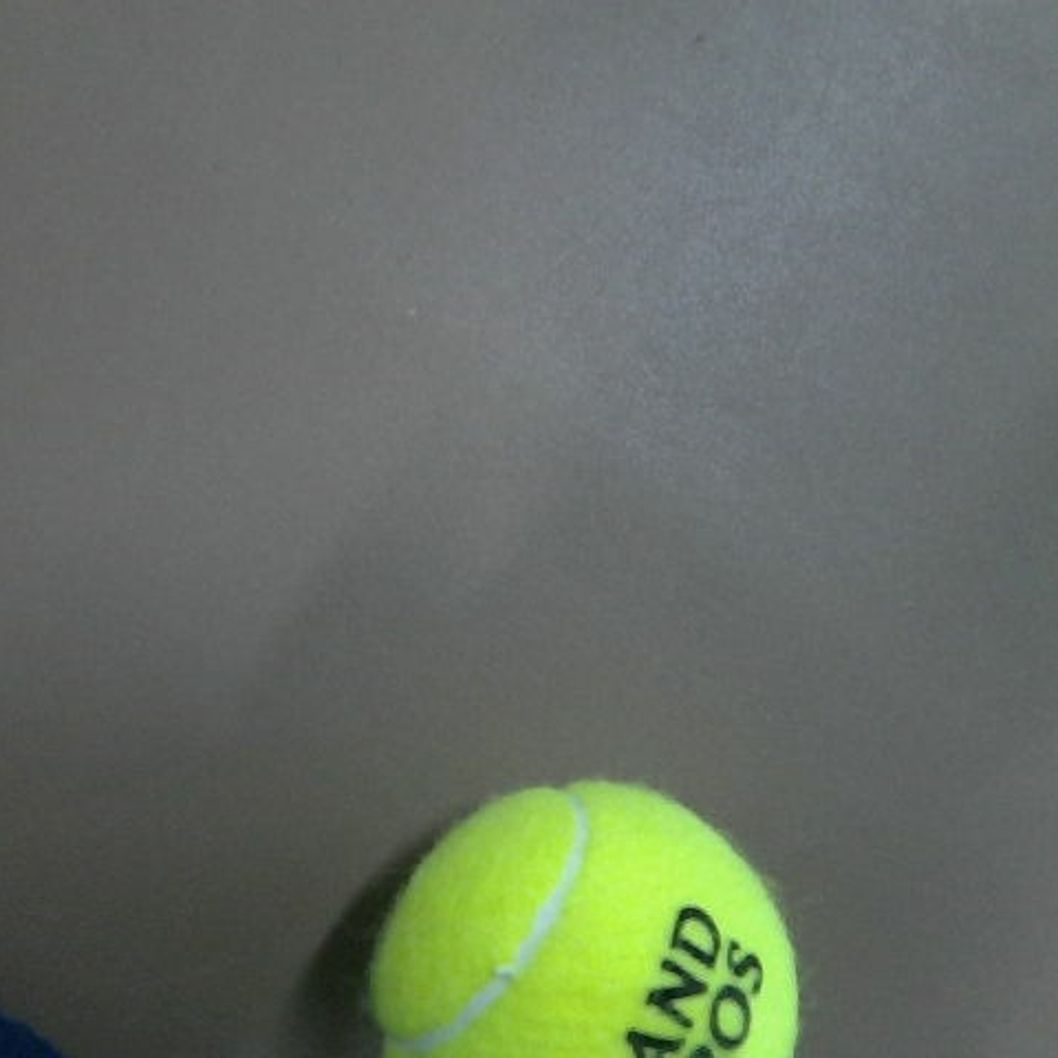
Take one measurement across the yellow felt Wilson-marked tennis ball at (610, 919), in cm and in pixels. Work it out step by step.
Real size ~ 6.4 cm
Endpoints: (391, 919), (779, 919)
Apparent size = 779 - 391 = 388 px
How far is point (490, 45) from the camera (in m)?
0.217
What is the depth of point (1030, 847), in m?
0.217
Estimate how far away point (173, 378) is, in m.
0.207
